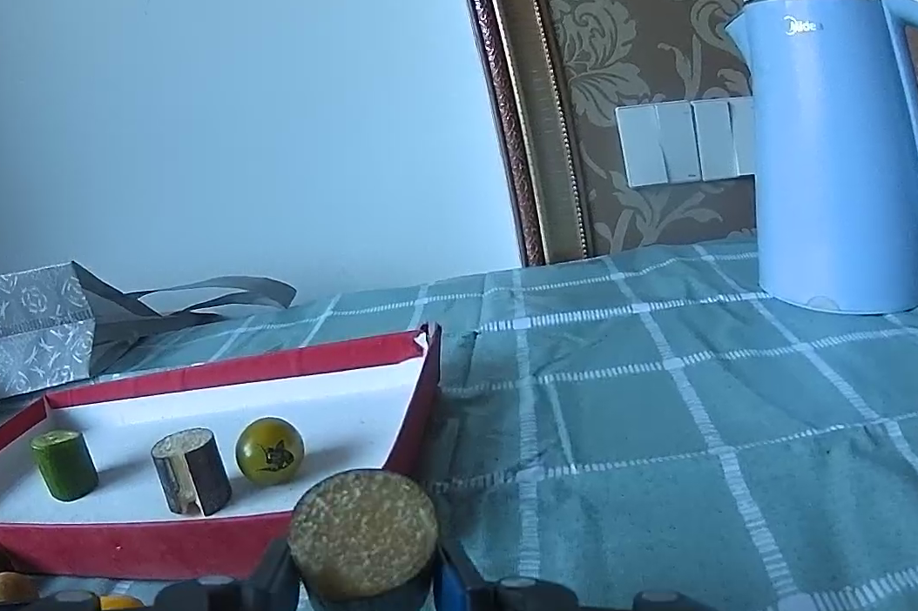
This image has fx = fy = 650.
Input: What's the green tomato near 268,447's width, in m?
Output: 0.034 m
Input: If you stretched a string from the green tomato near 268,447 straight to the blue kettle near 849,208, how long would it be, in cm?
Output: I get 40.5 cm.
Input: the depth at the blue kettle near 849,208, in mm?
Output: About 334 mm from the camera.
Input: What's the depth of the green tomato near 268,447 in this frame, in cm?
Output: Around 31.6 cm.
